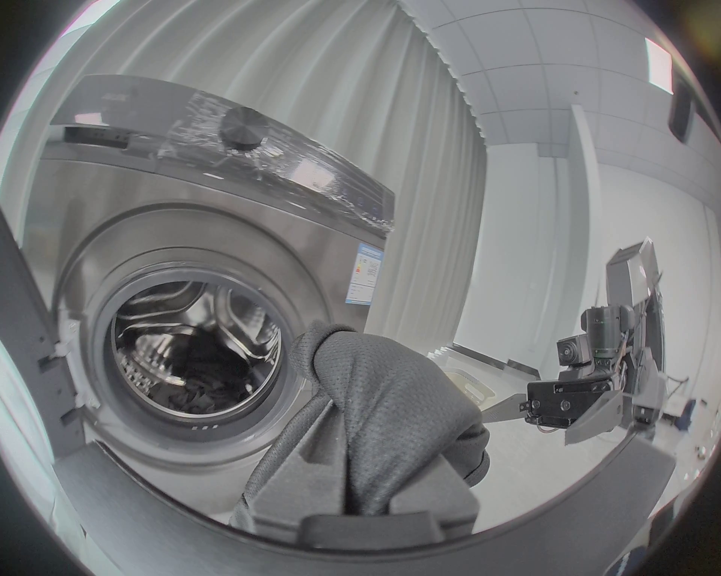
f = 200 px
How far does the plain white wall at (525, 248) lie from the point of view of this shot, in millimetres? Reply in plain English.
Maybe 1864 millimeters.
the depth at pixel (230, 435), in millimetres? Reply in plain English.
Looks like 254 millimeters.
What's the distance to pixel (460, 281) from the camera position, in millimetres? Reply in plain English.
1987 millimeters from the camera.
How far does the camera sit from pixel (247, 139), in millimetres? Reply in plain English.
171 millimeters from the camera.
